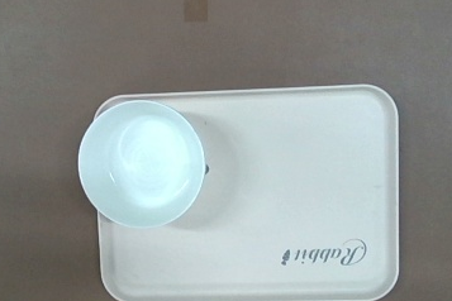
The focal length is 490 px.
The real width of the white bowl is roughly 12 centimeters.
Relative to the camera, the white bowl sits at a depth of 49 centimeters.
